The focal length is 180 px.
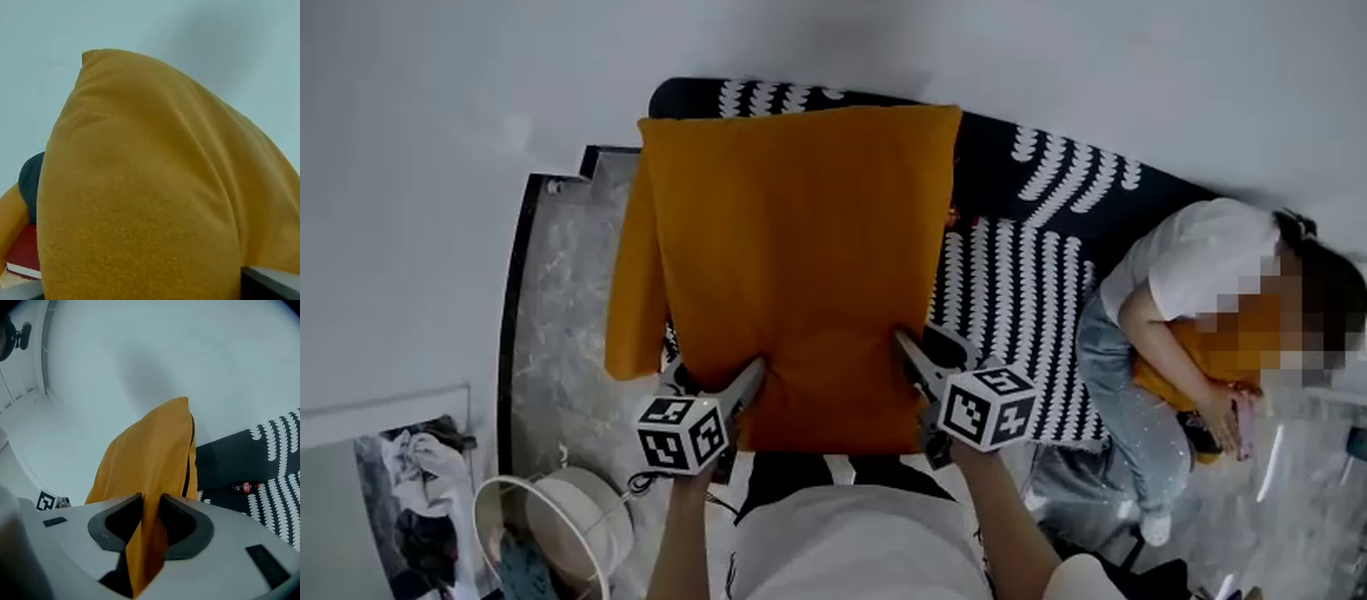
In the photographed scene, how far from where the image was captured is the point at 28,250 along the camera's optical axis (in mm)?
417

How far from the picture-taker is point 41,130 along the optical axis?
22.00 inches

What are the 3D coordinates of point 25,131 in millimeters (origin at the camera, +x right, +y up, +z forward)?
(-422, 75, 556)

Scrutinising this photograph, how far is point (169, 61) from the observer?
19.91 inches

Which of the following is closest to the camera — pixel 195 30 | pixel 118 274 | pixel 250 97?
pixel 118 274

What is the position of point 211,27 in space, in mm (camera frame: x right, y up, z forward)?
(168, 369, 470)

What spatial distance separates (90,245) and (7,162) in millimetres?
742

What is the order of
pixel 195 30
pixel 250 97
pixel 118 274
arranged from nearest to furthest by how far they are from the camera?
1. pixel 118 274
2. pixel 195 30
3. pixel 250 97

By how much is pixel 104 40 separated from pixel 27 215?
0.58 m

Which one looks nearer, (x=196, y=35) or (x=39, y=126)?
(x=196, y=35)

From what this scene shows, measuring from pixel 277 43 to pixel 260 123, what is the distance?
11.03 inches

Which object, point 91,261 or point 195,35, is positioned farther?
point 195,35

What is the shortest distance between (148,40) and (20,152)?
557mm

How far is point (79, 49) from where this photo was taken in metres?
0.49

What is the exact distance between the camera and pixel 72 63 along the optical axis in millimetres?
498

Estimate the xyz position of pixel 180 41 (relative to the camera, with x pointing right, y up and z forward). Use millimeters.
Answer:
(82, 317, 486)

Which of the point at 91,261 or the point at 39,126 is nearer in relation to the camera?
the point at 91,261

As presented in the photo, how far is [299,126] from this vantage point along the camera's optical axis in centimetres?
55.8

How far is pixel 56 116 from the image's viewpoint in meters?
0.55

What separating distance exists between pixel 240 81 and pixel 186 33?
0.720 feet

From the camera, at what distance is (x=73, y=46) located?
480 mm

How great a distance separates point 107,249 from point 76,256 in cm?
1.1

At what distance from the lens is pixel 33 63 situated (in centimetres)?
48.6
